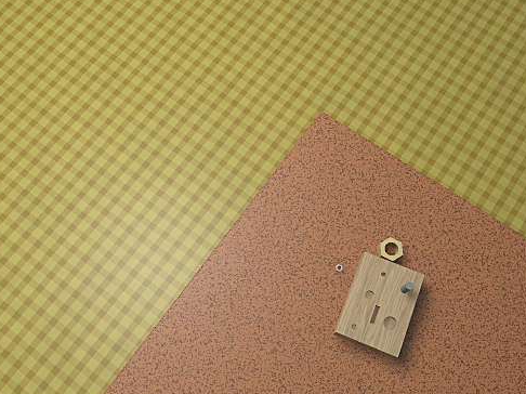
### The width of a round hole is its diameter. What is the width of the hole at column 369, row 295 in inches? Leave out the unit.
0.5

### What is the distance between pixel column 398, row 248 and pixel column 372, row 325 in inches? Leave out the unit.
4.9

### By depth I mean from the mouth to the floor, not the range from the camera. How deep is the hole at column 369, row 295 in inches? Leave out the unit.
0.2

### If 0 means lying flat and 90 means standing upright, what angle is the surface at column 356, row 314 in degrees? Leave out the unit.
0

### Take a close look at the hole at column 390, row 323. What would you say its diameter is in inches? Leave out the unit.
0.8

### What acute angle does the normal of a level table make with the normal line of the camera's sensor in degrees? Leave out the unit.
21

